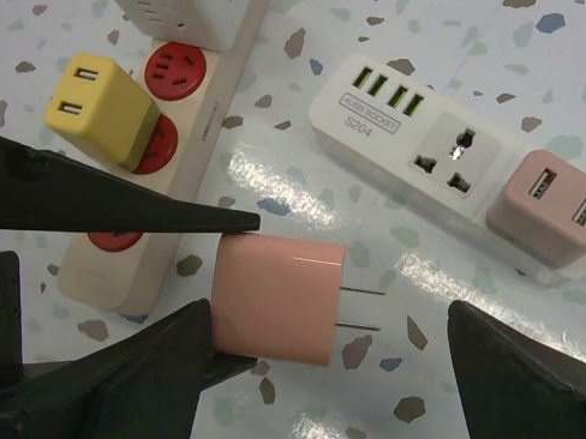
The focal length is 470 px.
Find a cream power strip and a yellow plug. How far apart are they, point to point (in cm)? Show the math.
Cream power strip: pixel (502, 193), depth ≈ 18.0 cm
Yellow plug: pixel (101, 110), depth ≈ 21.5 cm
Gap in the image plane ≈ 17.6 cm
Depth gap = 21.5 - 18.0 = 3.5 cm
Distance = sqrt(gap in the image plane^2 + depth gap^2) = sqrt(17.6^2 + 3.5^2) = 17.9 cm
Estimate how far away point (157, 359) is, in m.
0.105
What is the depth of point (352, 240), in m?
0.260
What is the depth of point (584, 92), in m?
0.255
